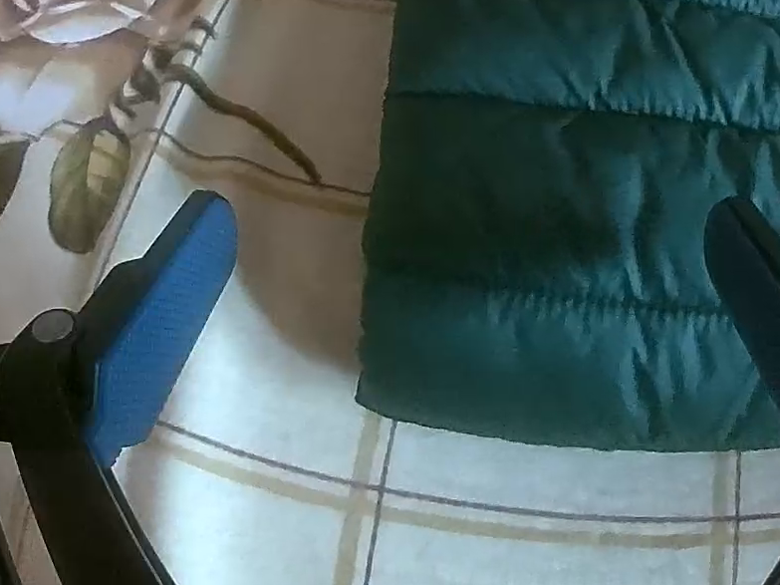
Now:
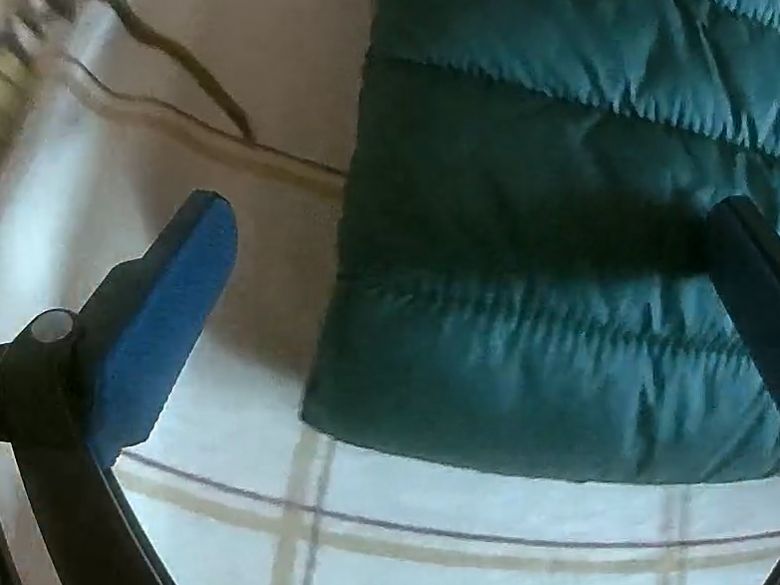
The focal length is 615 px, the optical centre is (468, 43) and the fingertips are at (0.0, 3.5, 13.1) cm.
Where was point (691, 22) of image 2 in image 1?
[658, 21]
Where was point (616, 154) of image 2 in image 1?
[588, 145]
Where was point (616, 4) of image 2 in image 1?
[584, 18]
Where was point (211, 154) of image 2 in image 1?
[284, 197]
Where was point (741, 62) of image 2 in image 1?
[709, 48]
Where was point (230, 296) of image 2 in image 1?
[304, 309]
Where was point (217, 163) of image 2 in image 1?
[289, 203]
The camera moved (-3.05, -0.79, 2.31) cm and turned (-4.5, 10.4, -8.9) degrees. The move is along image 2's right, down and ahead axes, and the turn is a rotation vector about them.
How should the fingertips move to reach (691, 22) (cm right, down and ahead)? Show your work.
Same point in image 1: (658, 21)
Lens distortion: small
Without the rotation = (658, 21) rotated by (4.5, -10.4, 8.9) degrees = (547, -6)
Shift in x = 547 − 691 = -144 px
Pixels from centre = 547 − 468 = 79 px
Depth = (focal length × move right − pixels from centre × move ahead) / shift = (615 × (-3.05) − 79 × 2.31) / (-144) = (-1875.75 − 182.49) / (-144) = -2058.24 / (-144) = 14.3 cm
Right of the camera ≈ 5.4 cm
Down from the camera ≈ -0.5 cm
From the fingertips = (right, down, depth) − fingertips = (5.4, -0.5, 14.3) − (0.0, 3.5, 13.1) = (5.4, -4.0, 1.2) cm
Between the fingers? no
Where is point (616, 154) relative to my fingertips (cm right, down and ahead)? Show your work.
Same point in image 1: (588, 145)
Lens distortion: small
Without the rotation = (588, 145) rotated by (4.5, -10.4, 8.9) degrees = (462, 103)
Shift in x = 462 − 616 = -154 px
Pixels from centre = 462 − 468 = -6 px
Depth = (focal length × move right − pixels from centre × move ahead) / shift = (615 × (-3.05) − (-6) × 2.31) / (-154) = (-1875.75 − (-13.86)) / (-154) = -1861.89 / (-154) = 12.1 cm
Right of the camera = (x − centre x) × depth / focal length = (616 − 468) × 12.1 / 615 = 2.9 cm
Down from the camera = (y − centre y) × depth / focal length = (154 − 43) × 12.1 / 615 = 2.2 cm
From the fingertips = (right, down, depth) − fingertips = (2.9, 2.2, 12.1) − (0.0, 3.5, 13.1) = (2.9, -1.3, -1.0) cm
Between the fingers? maybe
